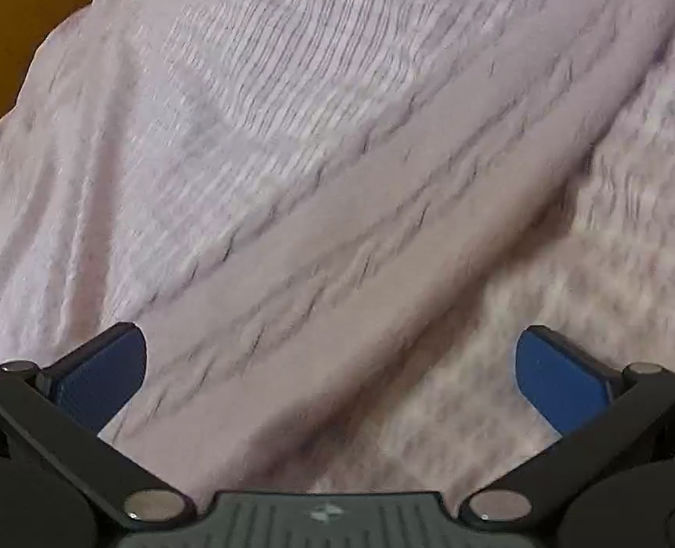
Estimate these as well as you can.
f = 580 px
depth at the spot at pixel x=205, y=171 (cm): 27
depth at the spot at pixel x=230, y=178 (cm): 25
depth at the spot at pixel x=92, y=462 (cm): 7
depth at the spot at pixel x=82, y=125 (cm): 39
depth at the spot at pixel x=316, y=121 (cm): 24
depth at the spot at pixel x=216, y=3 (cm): 32
